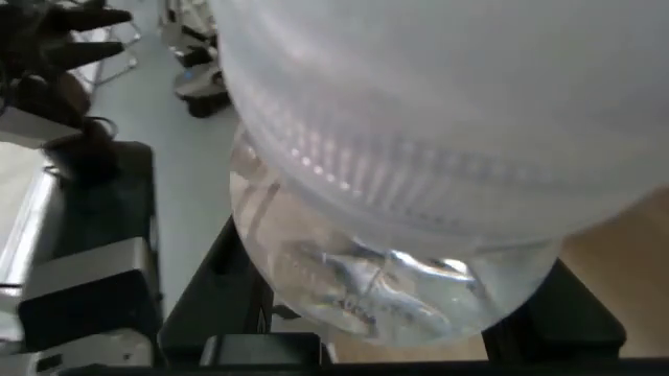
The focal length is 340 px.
Input: From this vantage point, how far off is the point at column 99, row 186 in inches?
Output: 21 inches.
Input: Looking at this photo, is the point at column 218, row 85 farther from the camera than the point at column 115, row 193? Answer yes or no.
Output: Yes.
Input: What's the depth of the point at column 143, row 114 in this frame in inches?
Output: 82 inches.
